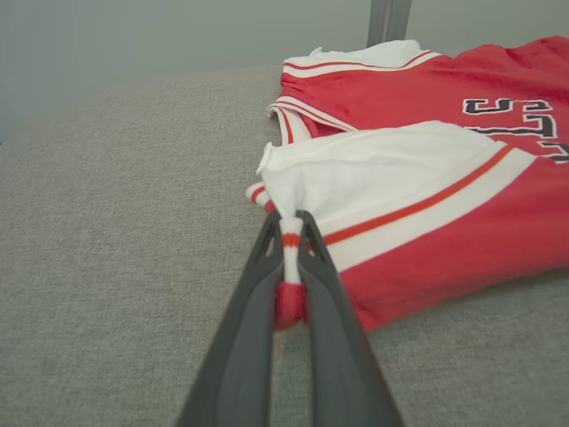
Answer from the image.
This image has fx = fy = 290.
(1) How far from the camera would you say point (x=16, y=279) is?
A) 335 mm
B) 163 mm
C) 79 mm
D) 39 mm
Solution: B)
(2) Camera-to-point (x=83, y=109) range?
A) 625 mm
B) 152 mm
C) 308 mm
D) 1269 mm
Solution: C)
(3) Point (x=42, y=139) is how far from the camera?
A) 70 mm
B) 537 mm
C) 139 mm
D) 273 mm
Solution: D)
(4) Camera-to-point (x=189, y=34) range?
A) 65 mm
B) 279 mm
C) 577 mm
D) 135 mm
Solution: C)
(5) From where this photo was taken, how far away is point (x=498, y=168)?
A) 88 mm
B) 150 mm
Solution: B)
(6) how far apart point (x=16, y=279) and point (x=533, y=236)
A) 271 mm
B) 492 mm
C) 149 mm
Solution: A)
